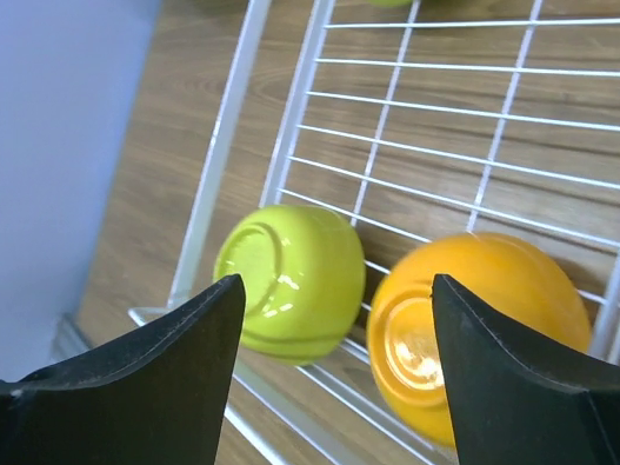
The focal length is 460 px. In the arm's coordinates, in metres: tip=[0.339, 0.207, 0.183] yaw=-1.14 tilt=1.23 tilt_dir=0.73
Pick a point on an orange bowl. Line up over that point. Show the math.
Orange bowl: pixel (501, 267)
Where the gripper would land: (522, 311)
Gap right in the image ≈ 0.022 m (as if seen from straight overhead; perspective puts the point's pixel left of the landing spot)
Gap up in the image ≈ 0.014 m
Image right, in the arm's axes = (cos(yaw), sin(yaw)) = (cos(-1.14), sin(-1.14)) = (0.418, -0.909)
Image up, in the arm's axes = (-sin(yaw), cos(yaw)) = (0.909, 0.418)
Move = gap right × image right + gap up × image up = 0.022 × (0.418, -0.909) + 0.014 × (0.909, 0.418) = (0.022, -0.014) m
New position = tip + move = (0.339, 0.207) + (0.022, -0.014) = (0.361, 0.193) m
Length of the move = √(0.022² + (-0.014)²) = 0.026 m
Lined up to begin with (within 0.02 m)? 0.026 ≥ 0.02, so no
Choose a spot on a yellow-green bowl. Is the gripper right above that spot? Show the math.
Yellow-green bowl: pixel (298, 258)
Where the gripper would land: (522, 311)
Gap right in the image ≈ -0.094 m
Gap up in the image ≈ 0.031 m
Image right, in the arm's axes = (cos(yaw), sin(yaw)) = (cos(-1.14), sin(-1.14)) = (0.418, -0.909)
Image up, in the arm's axes = (-sin(yaw), cos(yaw)) = (0.909, 0.418)
Move = gap right × image right + gap up × image up = -0.094 × (0.418, -0.909) + 0.031 × (0.909, 0.418) = (-0.011, 0.098) m
New position = tip + move = (0.339, 0.207) + (-0.011, 0.098) = (0.328, 0.305) m
Length of the move = √((-0.011)² + 0.098²) = 0.099 m
Lined up (within 0.02 m)? 0.099 ≥ 0.02, so no
